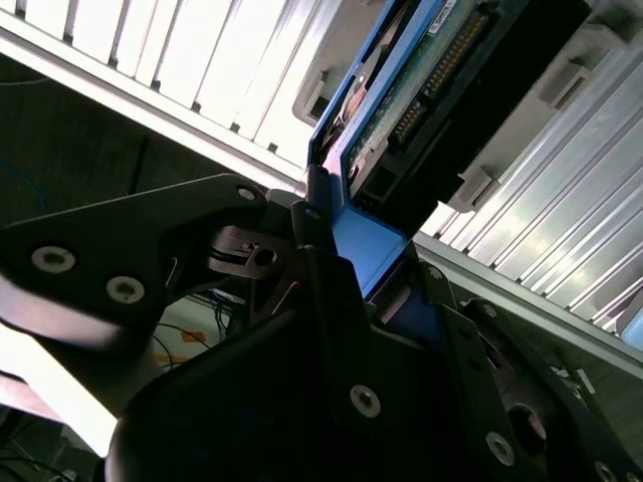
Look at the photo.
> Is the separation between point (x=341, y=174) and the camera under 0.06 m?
No.
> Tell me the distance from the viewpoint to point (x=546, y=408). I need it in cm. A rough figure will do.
10 cm.
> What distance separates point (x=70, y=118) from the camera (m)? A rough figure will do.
1.21 m.
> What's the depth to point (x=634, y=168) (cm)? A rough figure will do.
39 cm.
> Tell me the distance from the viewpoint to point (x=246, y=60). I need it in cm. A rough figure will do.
35 cm.
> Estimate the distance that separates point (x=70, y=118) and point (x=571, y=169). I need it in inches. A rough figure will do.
53 in.
